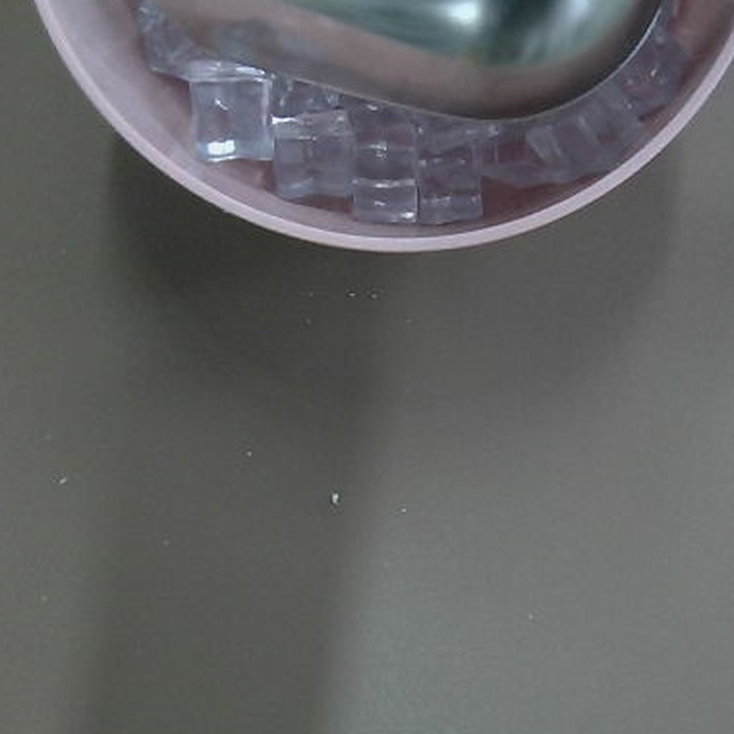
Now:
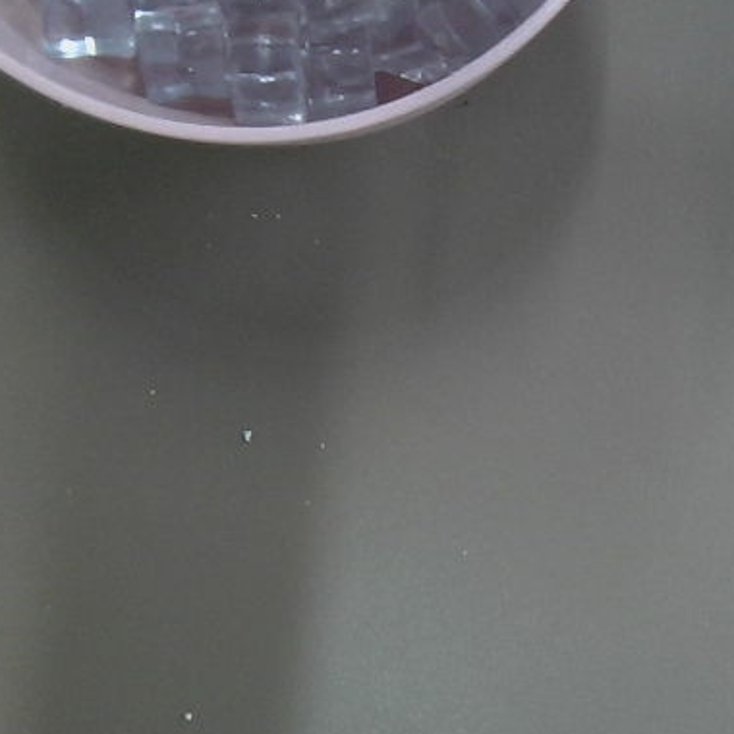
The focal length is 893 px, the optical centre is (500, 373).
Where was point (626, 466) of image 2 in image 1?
[685, 541]
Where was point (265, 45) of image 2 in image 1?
[385, 151]
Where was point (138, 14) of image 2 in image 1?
[275, 121]
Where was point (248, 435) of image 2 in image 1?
[335, 497]
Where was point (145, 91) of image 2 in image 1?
[274, 187]
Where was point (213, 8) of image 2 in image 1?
[340, 117]
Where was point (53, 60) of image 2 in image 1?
[198, 160]
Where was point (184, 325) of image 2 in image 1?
[282, 392]
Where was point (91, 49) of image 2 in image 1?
[232, 150]
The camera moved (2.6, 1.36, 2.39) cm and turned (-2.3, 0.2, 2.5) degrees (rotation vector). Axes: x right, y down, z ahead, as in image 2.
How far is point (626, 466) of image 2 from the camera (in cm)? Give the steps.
Match in image 1: (685, 541)
Lens distortion: small
Without the rotation = (685, 541) rotated by (2.3, -0.2, -2.5) degrees = (687, 496)
Disparity in x = 687 − 626 = 61 px
Pixels from centre = 687 − 500 = 187 px
Depth = (focal length × move right − pixels from centre × move ahead) / disparity = (893 × 2.6 − 187 × 2.39) / 61 = (2321.8 − 446.93) / 61 = 1874.87 / 61 = 30.7 cm
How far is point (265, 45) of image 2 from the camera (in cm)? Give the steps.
Match in image 1: (385, 151)
Lens distortion: small
Without the rotation = (385, 151) rotated by (2.3, -0.2, -2.5) degrees = (370, 118)
Disparity in x = 370 − 265 = 105 px
Pixels from centre = 370 − 500 = -130 px
Depth = (focal length × move right − pixels from centre × move ahead) / disparity = (893 × 2.6 − (-130) × 2.39) / 105 = (2321.8 − (-310.7)) / 105 = 2632.5 / 105 = 25.1 cm
